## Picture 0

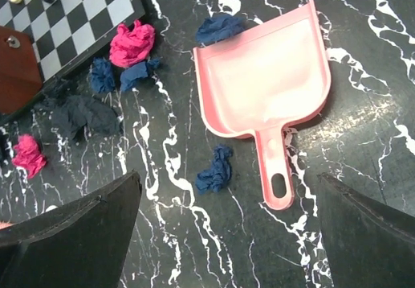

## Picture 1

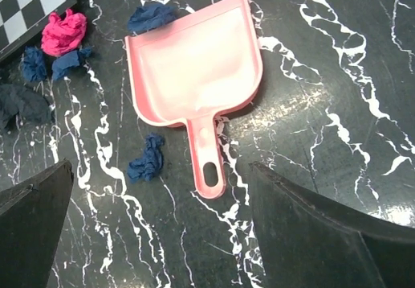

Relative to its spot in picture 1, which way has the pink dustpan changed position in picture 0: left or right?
right
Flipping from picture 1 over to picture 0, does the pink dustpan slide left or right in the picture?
right
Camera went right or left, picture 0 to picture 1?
right
